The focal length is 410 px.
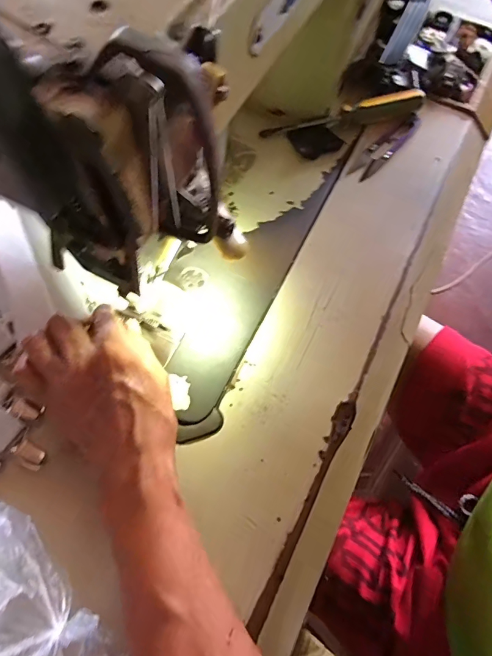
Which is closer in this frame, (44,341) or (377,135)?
(44,341)

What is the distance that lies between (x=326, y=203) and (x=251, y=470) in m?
0.255

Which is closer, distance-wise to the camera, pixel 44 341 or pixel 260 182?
pixel 44 341

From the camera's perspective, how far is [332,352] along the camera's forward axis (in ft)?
1.103

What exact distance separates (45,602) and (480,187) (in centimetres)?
160.4

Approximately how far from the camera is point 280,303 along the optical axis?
1.147 ft

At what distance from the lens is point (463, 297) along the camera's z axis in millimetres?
1226

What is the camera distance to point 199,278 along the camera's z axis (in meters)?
0.359

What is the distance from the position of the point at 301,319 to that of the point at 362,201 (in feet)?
0.456

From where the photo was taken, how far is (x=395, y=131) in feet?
1.382

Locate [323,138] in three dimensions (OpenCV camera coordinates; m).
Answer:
(0.080, -0.197, 0.421)

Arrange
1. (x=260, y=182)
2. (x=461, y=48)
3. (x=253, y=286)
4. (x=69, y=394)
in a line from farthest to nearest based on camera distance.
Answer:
1. (x=461, y=48)
2. (x=260, y=182)
3. (x=253, y=286)
4. (x=69, y=394)

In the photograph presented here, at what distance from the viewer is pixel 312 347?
0.337 m

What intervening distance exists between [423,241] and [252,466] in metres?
0.258

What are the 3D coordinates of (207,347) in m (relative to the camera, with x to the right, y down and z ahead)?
(-0.032, 0.017, 0.338)

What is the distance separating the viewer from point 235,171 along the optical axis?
0.408 meters

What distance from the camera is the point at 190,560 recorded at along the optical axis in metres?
0.239

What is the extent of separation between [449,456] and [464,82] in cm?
42.6

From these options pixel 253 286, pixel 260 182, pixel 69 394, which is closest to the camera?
pixel 69 394

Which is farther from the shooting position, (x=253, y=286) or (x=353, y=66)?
(x=353, y=66)

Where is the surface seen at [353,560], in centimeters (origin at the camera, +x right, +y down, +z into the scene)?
(11.6, 25.0, 43.6)

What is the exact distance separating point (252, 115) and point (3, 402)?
36.4 cm

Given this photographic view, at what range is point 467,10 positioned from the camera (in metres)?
0.491
